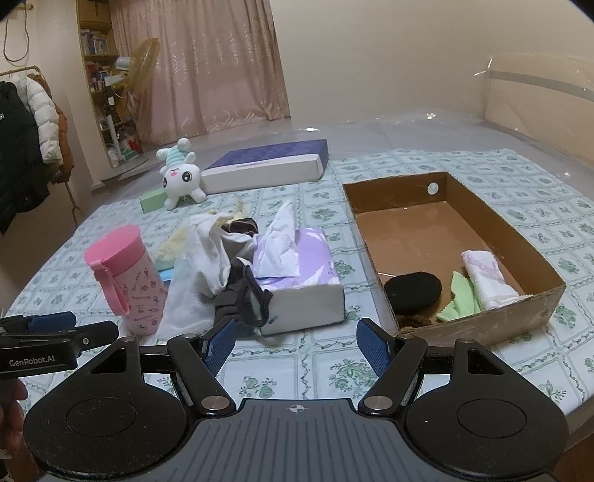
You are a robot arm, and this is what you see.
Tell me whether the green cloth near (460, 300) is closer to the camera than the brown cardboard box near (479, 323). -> no
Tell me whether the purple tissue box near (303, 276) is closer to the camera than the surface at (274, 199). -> yes
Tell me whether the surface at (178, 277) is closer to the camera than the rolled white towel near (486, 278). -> no
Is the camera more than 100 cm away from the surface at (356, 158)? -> no
